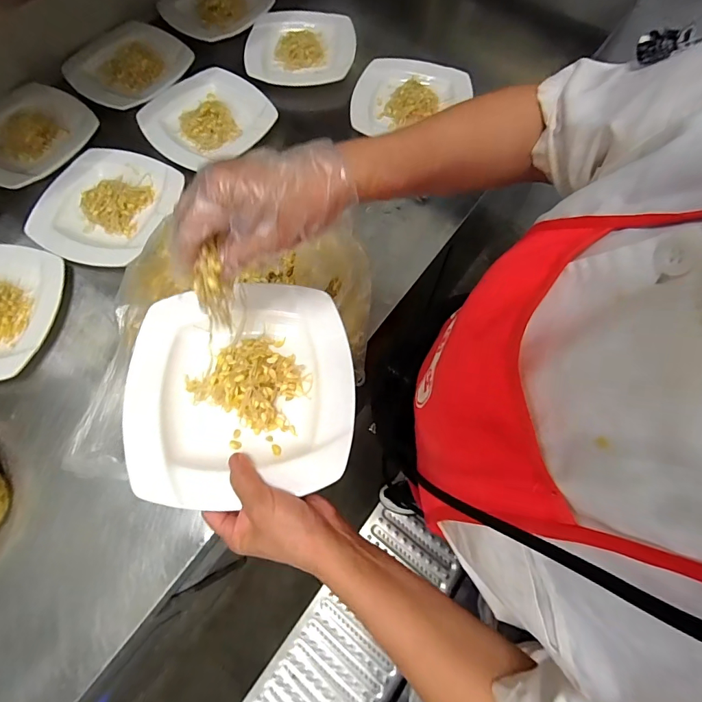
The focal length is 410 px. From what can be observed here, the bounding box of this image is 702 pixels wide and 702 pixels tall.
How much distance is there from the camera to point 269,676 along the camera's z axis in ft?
3.486

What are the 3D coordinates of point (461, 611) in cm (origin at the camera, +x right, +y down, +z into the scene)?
(8.7, 20.3, 34.4)

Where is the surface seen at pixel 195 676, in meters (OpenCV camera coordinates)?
(-0.375, 0.776, 1.057)

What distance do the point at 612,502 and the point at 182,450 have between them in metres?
0.327

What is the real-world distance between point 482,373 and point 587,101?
0.675ft

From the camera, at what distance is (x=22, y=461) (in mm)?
509

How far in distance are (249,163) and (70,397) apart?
1.443 ft

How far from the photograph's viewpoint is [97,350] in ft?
1.826

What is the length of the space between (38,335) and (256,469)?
400 mm

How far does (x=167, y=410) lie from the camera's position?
0.385 m

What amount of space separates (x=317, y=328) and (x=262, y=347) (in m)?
0.058

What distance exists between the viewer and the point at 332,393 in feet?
1.306

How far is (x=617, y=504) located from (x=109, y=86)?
880 millimetres

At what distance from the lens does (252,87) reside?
0.676 metres

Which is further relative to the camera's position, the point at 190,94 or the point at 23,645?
the point at 190,94

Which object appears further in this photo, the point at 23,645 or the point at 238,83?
the point at 238,83

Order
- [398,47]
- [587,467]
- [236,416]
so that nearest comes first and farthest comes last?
[587,467], [236,416], [398,47]

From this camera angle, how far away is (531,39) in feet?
2.875

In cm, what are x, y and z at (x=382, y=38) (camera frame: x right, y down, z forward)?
(7.8, -78.2, 96.6)

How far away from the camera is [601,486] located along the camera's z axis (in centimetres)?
18.9

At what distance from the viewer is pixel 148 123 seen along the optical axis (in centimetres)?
63.3

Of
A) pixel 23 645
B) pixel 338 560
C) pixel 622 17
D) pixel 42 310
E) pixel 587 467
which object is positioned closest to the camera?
pixel 587 467

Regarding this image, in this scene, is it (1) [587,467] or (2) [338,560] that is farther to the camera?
(2) [338,560]
